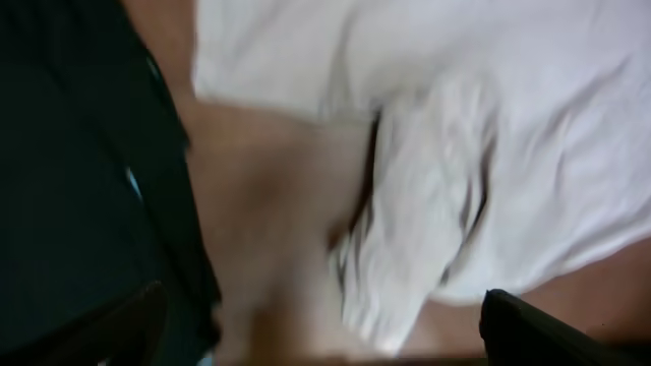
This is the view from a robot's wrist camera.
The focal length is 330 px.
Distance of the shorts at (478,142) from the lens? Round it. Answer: 40 centimetres
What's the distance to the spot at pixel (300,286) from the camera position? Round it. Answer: 42 centimetres
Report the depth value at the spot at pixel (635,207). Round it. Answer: 41 centimetres
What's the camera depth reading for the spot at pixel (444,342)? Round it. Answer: 43 centimetres
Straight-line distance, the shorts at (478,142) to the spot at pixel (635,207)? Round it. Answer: 22 centimetres
